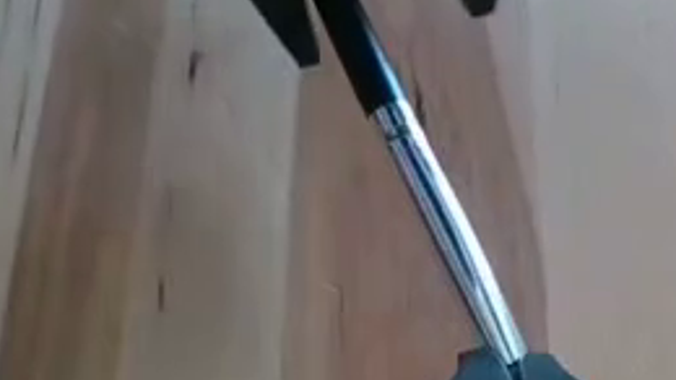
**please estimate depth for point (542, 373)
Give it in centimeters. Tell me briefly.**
The estimated depth of point (542, 373) from the camera is 9.5 centimeters.

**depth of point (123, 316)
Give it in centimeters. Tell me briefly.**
Point (123, 316) sits 13.9 centimeters from the camera.

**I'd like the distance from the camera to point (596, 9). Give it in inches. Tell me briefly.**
The distance from the camera to point (596, 9) is 6.6 inches.

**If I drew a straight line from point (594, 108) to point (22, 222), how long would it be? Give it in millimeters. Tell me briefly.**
The direct distance between point (594, 108) and point (22, 222) works out to 103 millimeters.

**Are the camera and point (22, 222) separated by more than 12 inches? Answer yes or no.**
no

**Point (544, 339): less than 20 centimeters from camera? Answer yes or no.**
yes

